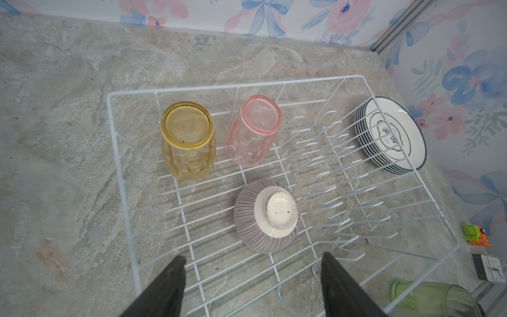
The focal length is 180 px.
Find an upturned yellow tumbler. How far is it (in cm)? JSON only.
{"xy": [188, 140], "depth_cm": 21.2}
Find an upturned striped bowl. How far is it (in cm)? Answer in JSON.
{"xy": [267, 217], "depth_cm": 24.1}
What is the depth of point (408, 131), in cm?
49.1
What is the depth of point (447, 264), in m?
0.424
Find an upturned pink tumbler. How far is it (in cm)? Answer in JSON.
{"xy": [252, 129], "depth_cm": 24.7}
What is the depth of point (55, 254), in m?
0.228
